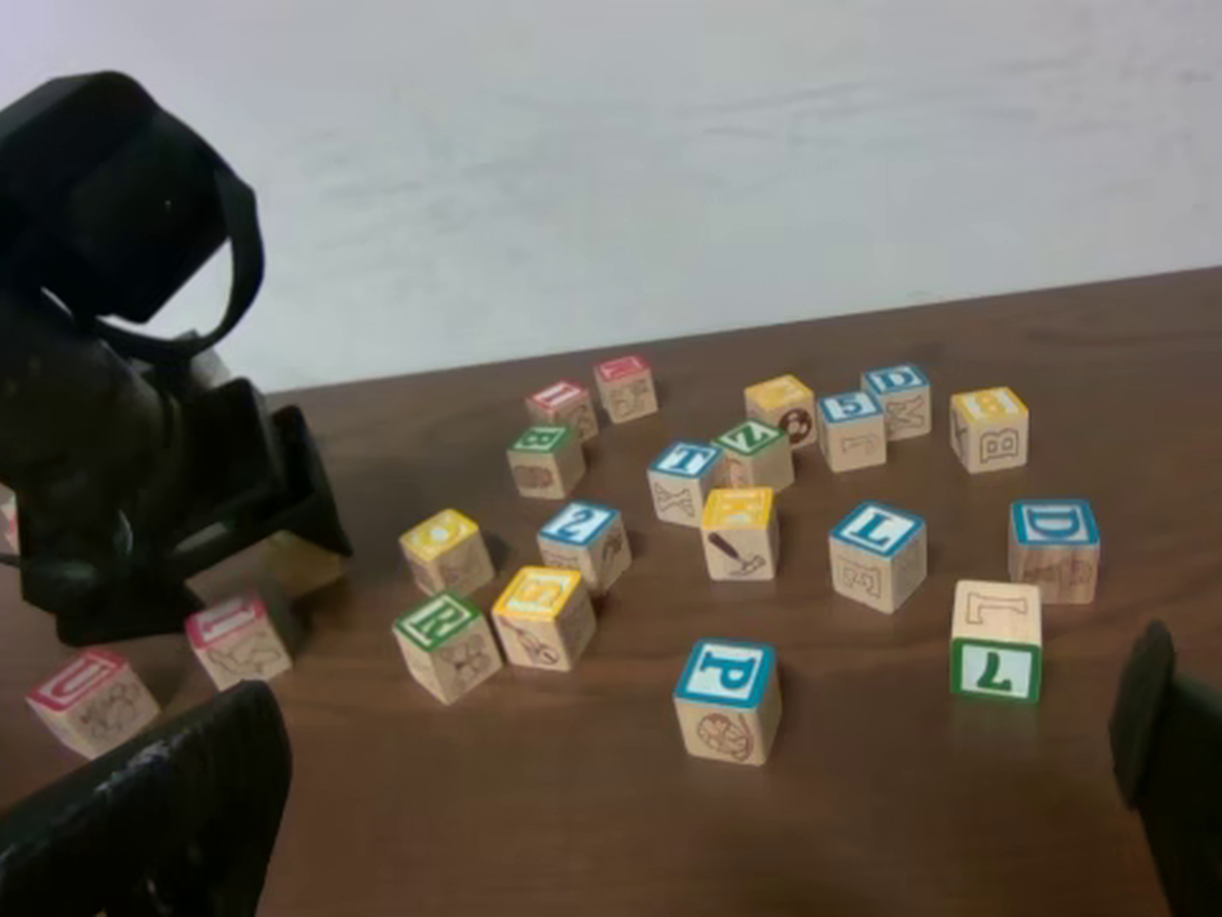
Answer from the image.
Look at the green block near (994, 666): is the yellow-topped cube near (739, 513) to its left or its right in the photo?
left
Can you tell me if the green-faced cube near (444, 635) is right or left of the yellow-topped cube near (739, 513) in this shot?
left
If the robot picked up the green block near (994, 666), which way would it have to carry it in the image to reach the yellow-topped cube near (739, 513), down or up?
up
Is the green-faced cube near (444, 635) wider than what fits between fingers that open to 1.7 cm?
yes
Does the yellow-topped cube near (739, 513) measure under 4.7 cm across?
yes
